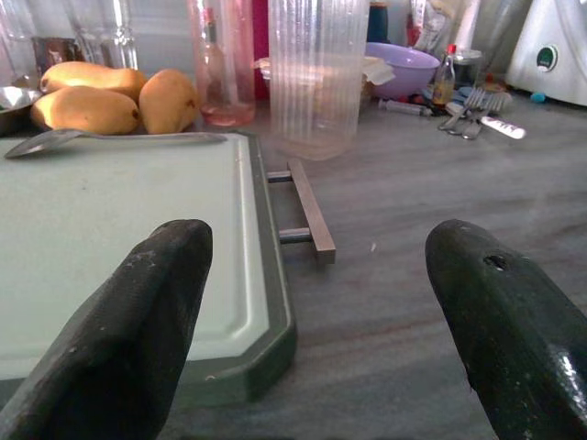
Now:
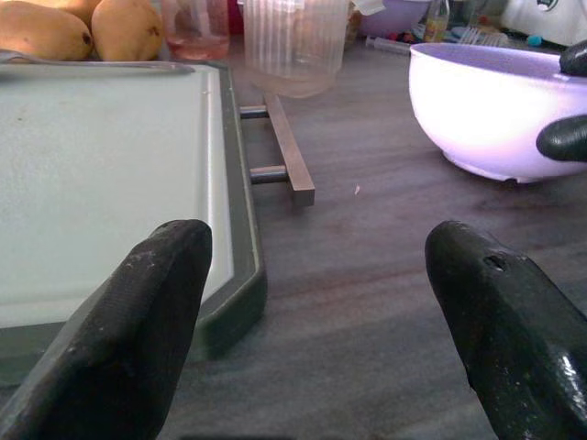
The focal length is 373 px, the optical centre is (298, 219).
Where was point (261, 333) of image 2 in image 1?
[292, 378]
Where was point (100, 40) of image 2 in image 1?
[146, 116]
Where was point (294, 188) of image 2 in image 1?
[318, 248]
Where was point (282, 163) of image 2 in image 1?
[306, 225]
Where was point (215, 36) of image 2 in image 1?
[242, 104]
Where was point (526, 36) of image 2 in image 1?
[530, 93]
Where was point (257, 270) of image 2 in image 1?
[289, 323]
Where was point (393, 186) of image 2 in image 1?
[406, 243]
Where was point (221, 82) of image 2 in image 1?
[250, 149]
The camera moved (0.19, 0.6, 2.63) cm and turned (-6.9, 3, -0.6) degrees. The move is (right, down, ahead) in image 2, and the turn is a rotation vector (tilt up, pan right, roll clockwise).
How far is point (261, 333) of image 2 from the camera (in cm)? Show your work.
In image 1: (292, 378)
Lens distortion: small
Corrected for the turn = (292, 378) rotated by (6.9, -3, 0.6) degrees = (272, 327)
Disparity in x = 272 - 261 = 11 px
Pixels from centre = 272 - 298 = -26 px
Depth = (focal length × move right - pixels from centre × move ahead) / disparity = (373 × 0.19 - (-26) × 2.63) / 11 = (70.87 - (-68.38)) / 11 = 139.25 / 11 = 12.7 cm
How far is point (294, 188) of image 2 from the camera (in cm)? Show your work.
In image 1: (318, 248)
Lens distortion: small
Corrected for the turn = (318, 248) rotated by (6.9, -3, 0.6) degrees = (298, 203)
Disparity in y = 203 - 188 = 15 px
Pixels from centre = 203 - 219 = -16 px
Depth = (focal length × move down - pixels from centre × move ahead) / disparity = (373 × 0.6 - (-16) × 2.63) / 15 = (223.8 - (-42.08)) / 15 = 265.88 / 15 = 17.7 cm
